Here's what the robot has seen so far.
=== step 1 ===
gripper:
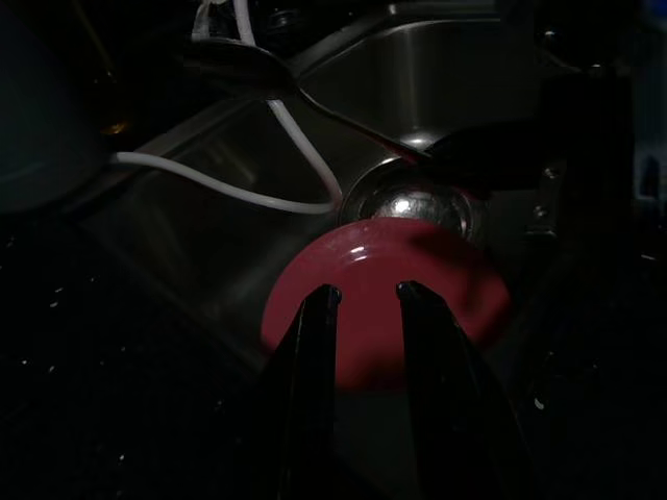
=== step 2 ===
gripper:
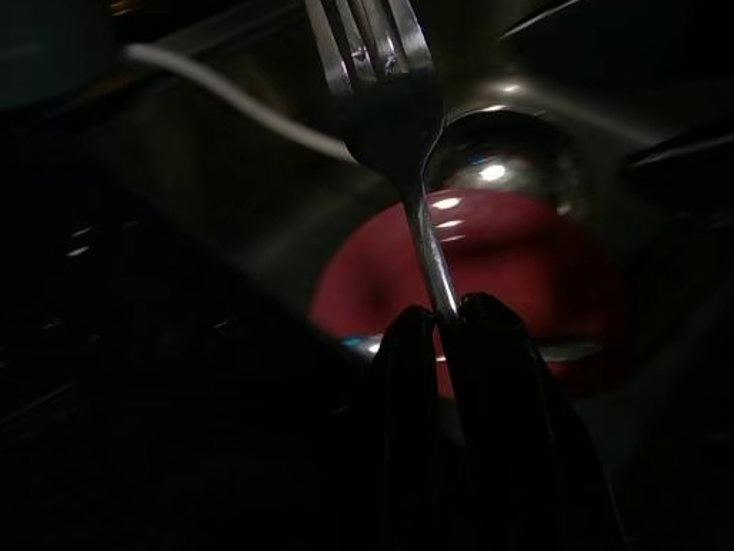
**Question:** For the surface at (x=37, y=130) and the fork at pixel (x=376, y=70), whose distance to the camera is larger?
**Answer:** The surface at (x=37, y=130)

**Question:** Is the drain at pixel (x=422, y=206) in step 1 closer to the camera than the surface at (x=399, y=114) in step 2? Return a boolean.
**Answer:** False

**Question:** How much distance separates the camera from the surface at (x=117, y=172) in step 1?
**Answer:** 0.397 meters

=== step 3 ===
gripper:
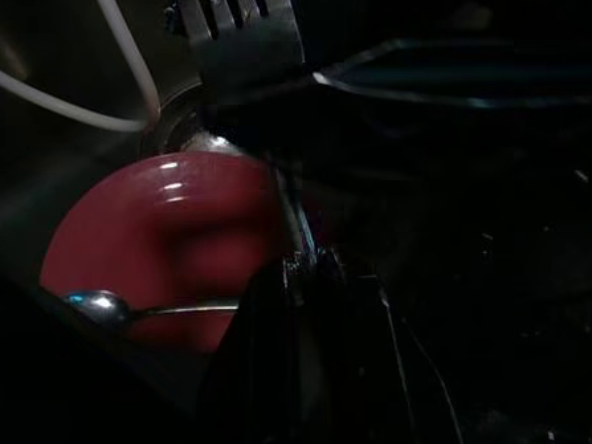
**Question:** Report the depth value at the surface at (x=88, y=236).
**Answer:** 0.395 meters

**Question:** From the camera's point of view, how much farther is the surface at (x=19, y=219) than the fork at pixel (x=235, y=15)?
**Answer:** 0.365 meters

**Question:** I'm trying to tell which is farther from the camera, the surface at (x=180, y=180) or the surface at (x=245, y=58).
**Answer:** The surface at (x=180, y=180)

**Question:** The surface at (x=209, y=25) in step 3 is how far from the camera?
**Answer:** 0.105 meters

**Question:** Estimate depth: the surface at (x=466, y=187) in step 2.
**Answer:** 0.507 meters

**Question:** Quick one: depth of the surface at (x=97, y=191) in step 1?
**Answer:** 0.382 meters

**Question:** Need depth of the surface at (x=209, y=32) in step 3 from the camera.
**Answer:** 0.105 meters

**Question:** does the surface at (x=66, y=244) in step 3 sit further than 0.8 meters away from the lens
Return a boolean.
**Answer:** False

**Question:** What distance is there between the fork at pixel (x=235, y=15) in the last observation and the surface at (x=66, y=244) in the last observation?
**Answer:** 0.324 meters

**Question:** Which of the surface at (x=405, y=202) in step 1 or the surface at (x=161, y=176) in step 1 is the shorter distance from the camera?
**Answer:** The surface at (x=161, y=176) in step 1

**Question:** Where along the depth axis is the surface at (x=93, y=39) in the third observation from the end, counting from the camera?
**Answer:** 0.391 meters

